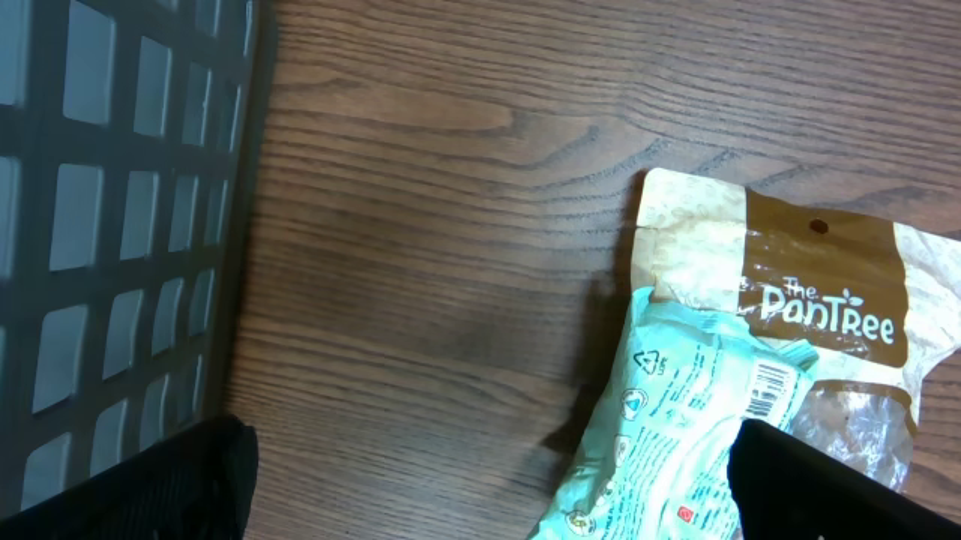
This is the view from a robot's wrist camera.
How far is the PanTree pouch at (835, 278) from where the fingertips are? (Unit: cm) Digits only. 17.8
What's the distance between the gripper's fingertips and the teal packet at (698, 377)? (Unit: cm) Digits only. 11.7
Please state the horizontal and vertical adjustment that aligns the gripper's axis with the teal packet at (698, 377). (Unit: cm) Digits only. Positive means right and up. (8.1, -4.2)
